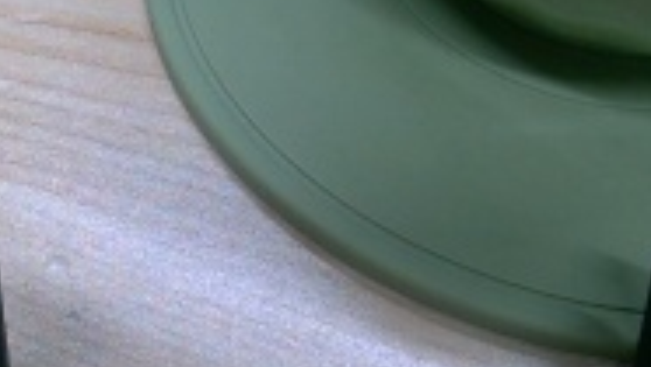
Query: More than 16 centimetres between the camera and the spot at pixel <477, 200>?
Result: no
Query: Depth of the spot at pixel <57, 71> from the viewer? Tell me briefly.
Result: Roughly 12.4 centimetres.
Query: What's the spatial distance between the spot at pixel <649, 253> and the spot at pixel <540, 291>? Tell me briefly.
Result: Around 1.7 centimetres, point to point.
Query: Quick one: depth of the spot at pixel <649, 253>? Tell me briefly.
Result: It's 10.9 centimetres away.
